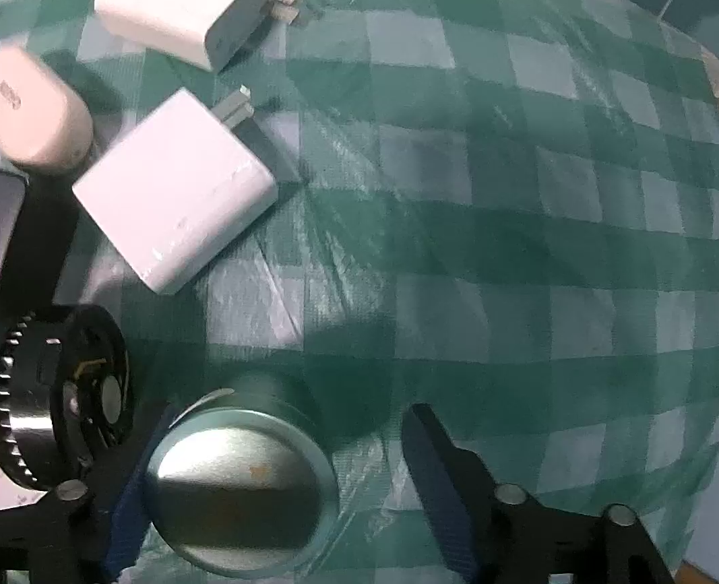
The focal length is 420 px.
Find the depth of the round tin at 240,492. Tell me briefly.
Maybe 0.075 metres.
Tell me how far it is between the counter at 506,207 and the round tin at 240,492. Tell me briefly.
Estimated: 0.134 metres.
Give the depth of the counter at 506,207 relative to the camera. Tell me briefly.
I'd say 0.153 metres.
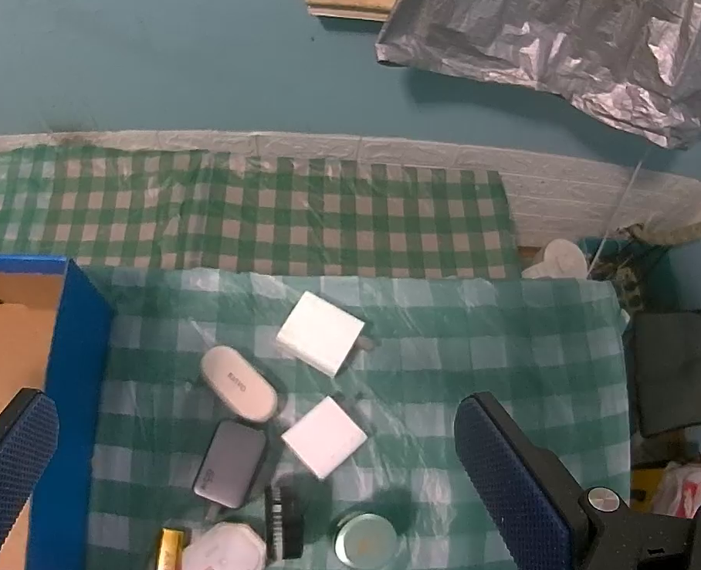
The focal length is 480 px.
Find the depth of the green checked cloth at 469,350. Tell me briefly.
Maybe 0.422 metres.
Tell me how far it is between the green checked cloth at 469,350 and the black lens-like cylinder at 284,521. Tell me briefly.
Estimated: 0.221 metres.
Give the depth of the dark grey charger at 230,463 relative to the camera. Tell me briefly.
I'd say 0.323 metres.
